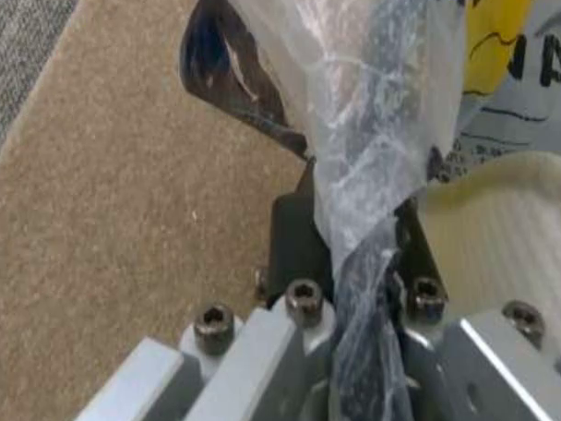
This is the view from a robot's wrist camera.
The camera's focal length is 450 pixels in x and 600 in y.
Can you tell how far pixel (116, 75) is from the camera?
373 mm
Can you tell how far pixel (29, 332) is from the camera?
303 mm
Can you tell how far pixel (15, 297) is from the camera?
309 mm
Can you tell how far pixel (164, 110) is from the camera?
369 mm
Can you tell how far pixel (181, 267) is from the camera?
331 mm
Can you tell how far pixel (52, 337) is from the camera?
304 mm
